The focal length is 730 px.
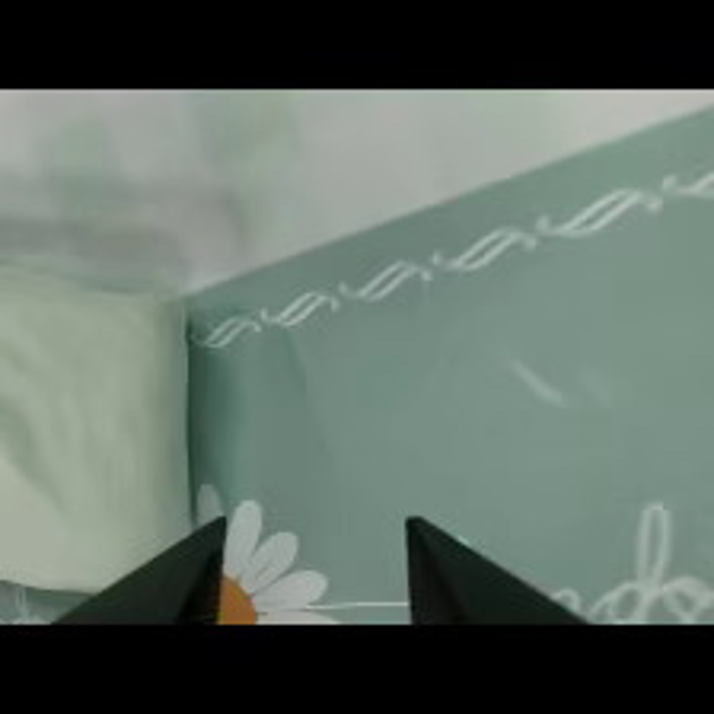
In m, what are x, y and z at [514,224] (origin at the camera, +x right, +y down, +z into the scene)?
(0.066, -0.055, 0.235)

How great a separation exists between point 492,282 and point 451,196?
0.032m

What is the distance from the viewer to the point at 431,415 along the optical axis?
259mm

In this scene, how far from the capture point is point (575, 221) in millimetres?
226

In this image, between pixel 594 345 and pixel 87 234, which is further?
pixel 87 234

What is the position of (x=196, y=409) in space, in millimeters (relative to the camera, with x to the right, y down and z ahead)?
(-49, 6, 314)

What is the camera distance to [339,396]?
276 millimetres

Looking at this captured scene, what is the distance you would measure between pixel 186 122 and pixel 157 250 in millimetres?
51

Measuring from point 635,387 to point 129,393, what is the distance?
0.191m

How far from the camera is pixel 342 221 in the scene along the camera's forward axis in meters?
0.263

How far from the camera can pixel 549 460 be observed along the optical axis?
0.797 feet

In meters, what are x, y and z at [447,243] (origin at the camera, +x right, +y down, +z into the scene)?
(0.046, -0.052, 0.246)

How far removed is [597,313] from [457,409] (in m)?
0.056

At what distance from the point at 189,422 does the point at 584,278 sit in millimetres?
172

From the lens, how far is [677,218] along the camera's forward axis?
21.4 cm

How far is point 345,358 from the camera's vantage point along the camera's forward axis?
27.1cm

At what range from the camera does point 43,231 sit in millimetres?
327

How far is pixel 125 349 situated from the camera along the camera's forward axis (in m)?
0.300

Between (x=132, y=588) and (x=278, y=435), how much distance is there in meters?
0.150
